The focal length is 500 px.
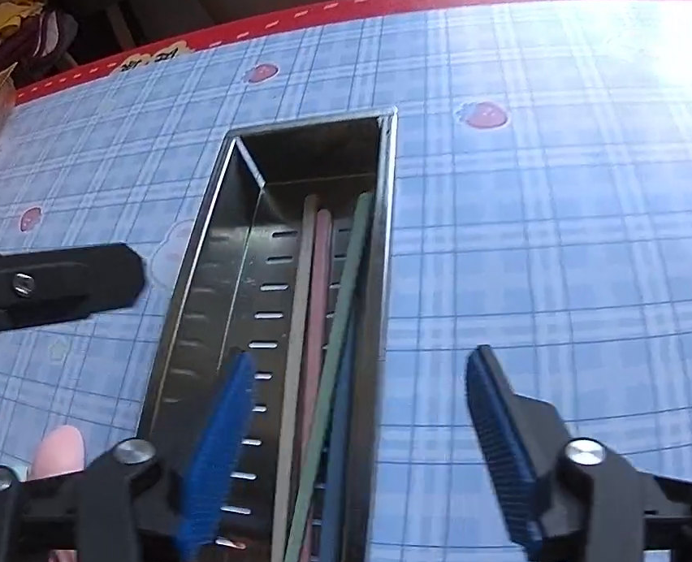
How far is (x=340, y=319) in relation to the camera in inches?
8.78

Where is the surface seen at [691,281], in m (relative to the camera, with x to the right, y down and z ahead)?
(0.161, 0.005, 0.193)

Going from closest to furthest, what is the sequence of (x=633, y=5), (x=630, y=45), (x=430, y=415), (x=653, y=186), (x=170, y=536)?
(x=170, y=536)
(x=430, y=415)
(x=653, y=186)
(x=630, y=45)
(x=633, y=5)

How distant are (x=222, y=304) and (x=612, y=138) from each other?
23.1cm

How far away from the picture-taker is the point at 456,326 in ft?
0.71

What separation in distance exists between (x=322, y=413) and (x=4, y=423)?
21.1cm

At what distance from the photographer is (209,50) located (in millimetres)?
406

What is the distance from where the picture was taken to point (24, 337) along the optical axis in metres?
0.28

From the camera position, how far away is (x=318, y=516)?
188mm

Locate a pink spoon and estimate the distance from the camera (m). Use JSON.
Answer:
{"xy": [56, 456], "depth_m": 0.213}

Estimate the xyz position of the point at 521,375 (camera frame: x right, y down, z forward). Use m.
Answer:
(0.073, 0.041, 0.198)

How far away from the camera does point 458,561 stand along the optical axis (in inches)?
6.55

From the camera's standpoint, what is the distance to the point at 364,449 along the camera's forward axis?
160mm

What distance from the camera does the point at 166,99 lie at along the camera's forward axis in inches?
14.95

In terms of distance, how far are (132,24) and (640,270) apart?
1143 millimetres

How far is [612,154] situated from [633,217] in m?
0.04

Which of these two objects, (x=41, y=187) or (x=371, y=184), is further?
(x=41, y=187)

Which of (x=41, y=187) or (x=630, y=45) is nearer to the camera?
(x=630, y=45)
